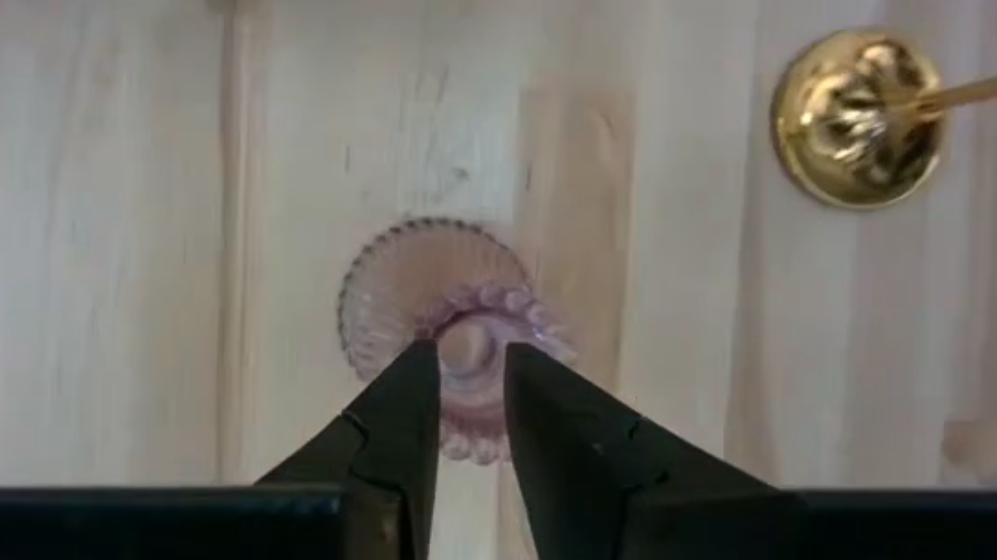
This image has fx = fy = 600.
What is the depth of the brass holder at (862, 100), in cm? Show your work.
True span ≈ 6.4 cm
Edge pixels: (801, 186), (920, 51)
Apparent span = √((920 - 801)² + (186 - 51)²) = 180 px
Distance from the camera = focal length × true span / apparent span = 600 × 6.4 / 180 = 21.3 cm
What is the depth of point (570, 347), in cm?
21.4
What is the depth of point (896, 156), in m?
0.212
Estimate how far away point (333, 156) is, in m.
0.202
